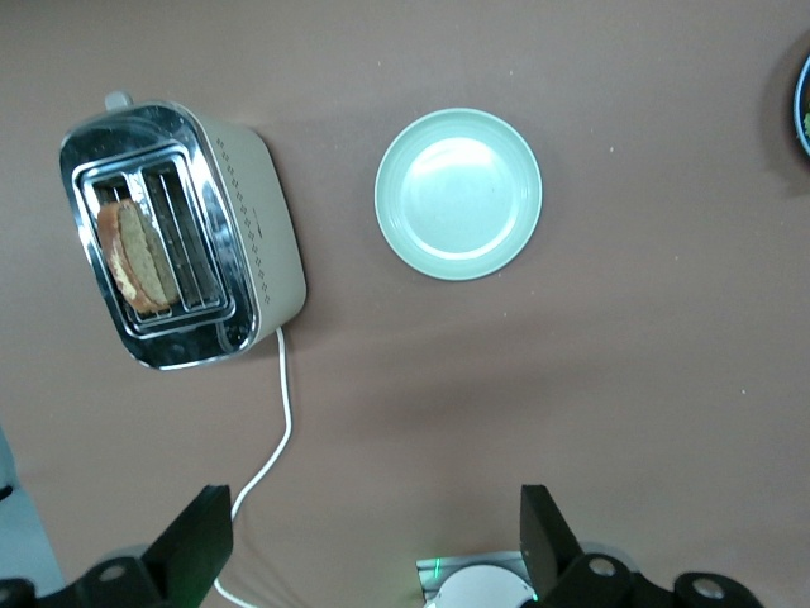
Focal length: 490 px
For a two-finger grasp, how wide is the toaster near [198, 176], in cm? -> I'd estimate 21.6 centimeters.
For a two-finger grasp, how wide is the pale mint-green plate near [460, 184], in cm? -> I'd estimate 19.7 centimeters.
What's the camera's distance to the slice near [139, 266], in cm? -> The slice near [139, 266] sits about 43.9 centimeters away.
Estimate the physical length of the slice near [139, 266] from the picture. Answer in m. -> It's about 0.102 meters long.
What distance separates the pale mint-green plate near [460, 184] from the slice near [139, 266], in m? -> About 0.359 meters, straight-line.
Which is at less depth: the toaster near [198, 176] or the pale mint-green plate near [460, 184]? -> The toaster is nearer the lens.
